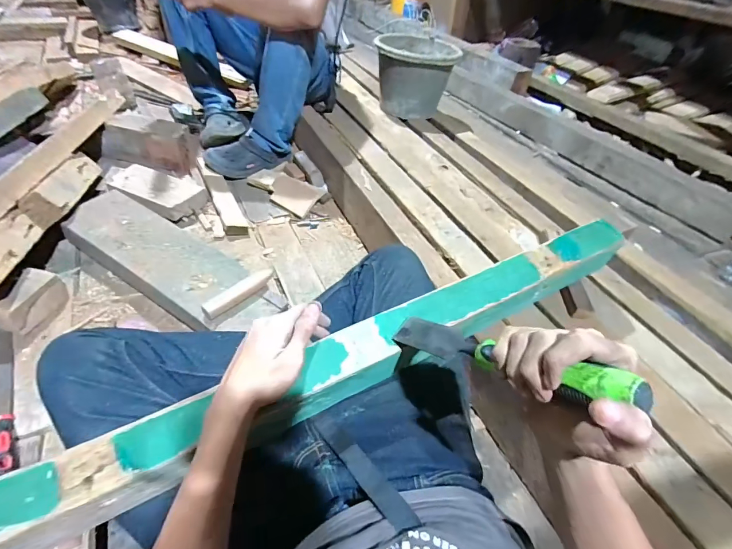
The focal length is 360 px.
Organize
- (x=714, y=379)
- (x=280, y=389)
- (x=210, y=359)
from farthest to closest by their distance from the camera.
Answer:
(x=714, y=379) > (x=210, y=359) > (x=280, y=389)

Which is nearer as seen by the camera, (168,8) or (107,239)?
(107,239)

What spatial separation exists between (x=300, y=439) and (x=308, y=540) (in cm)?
11.2

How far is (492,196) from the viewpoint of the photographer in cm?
95.3

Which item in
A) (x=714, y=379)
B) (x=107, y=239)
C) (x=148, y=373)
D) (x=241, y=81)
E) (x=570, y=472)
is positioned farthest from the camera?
(x=241, y=81)

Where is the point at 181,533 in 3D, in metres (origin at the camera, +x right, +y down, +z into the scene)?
(-0.145, 0.204, 0.287)

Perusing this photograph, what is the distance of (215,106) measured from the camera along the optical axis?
1.24m

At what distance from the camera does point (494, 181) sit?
3.317 ft

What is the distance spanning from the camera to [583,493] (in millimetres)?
286

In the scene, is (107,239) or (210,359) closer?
(210,359)

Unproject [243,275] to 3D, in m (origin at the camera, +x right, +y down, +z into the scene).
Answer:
(-0.259, 0.003, 0.768)

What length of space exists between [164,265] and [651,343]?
929mm

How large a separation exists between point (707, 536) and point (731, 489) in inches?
3.12

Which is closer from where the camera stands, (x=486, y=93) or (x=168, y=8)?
(x=168, y=8)

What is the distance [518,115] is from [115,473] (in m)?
1.85

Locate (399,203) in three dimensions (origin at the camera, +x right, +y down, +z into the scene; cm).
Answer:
(8.3, -17.5, 89.6)

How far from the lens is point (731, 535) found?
438 millimetres

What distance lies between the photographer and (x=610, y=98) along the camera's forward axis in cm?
171.1

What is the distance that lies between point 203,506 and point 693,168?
183.9cm

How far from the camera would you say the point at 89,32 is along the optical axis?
200.7 cm

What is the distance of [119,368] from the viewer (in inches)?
18.30

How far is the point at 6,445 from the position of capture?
54.2 cm

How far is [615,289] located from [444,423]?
500 millimetres
